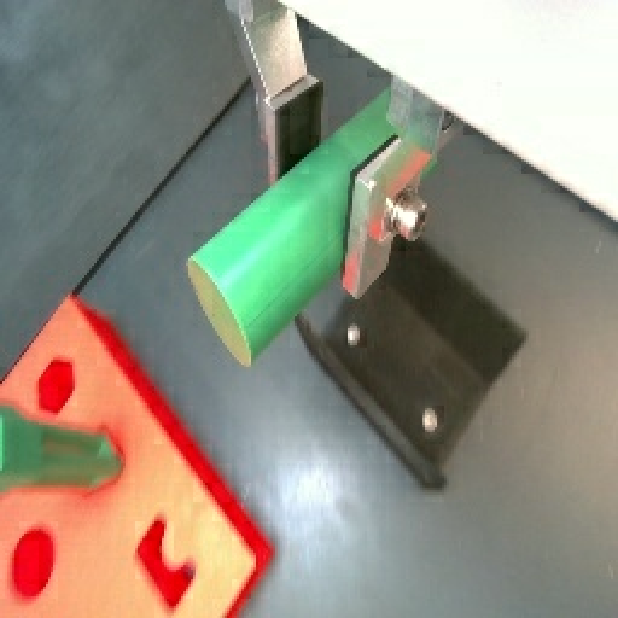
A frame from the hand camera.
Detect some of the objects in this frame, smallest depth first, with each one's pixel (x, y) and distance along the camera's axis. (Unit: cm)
1. green plastic peg: [32, 455]; 19.6 cm
2. red shape sorter board: [165, 537]; 25.5 cm
3. black metal bracket: [418, 353]; 29.8 cm

